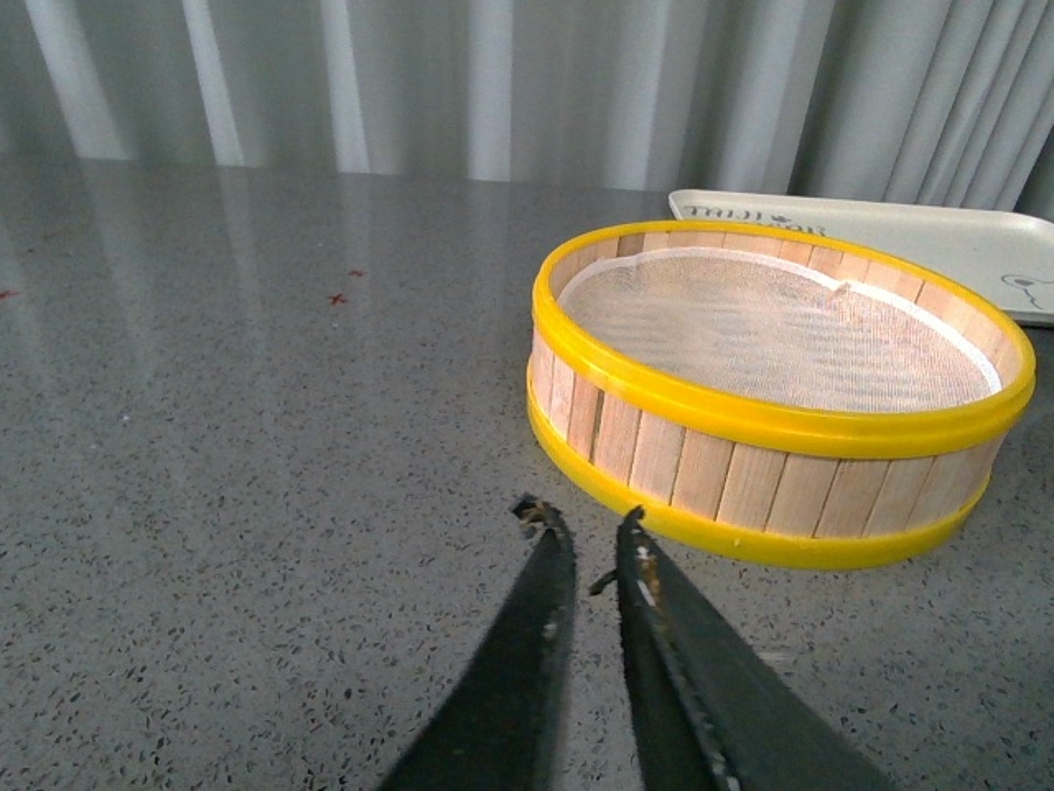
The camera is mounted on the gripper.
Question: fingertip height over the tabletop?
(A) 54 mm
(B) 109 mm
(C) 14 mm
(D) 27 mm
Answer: (B) 109 mm

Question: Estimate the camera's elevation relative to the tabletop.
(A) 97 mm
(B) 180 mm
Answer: (B) 180 mm

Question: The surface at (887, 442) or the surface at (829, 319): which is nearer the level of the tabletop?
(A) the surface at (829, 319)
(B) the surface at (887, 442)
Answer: (A) the surface at (829, 319)

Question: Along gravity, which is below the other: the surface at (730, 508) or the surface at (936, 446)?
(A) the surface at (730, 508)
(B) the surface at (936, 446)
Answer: (A) the surface at (730, 508)

